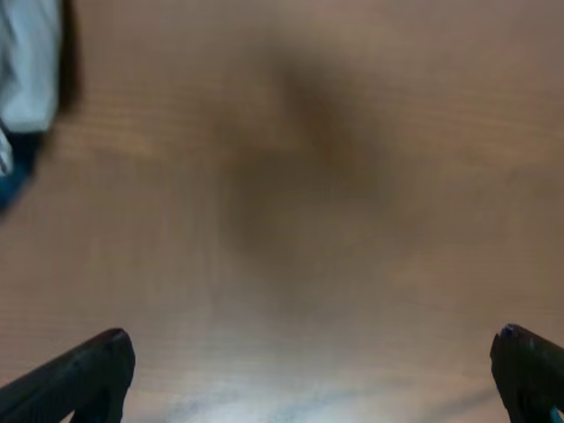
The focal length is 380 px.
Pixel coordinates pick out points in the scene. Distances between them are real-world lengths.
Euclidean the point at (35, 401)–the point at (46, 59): 0.299 m
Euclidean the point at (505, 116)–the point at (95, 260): 0.370 m
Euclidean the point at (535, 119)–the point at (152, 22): 0.361 m
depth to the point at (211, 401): 0.279 m
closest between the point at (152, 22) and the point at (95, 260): the point at (95, 260)
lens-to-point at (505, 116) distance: 0.334 m
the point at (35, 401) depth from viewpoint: 0.068 m
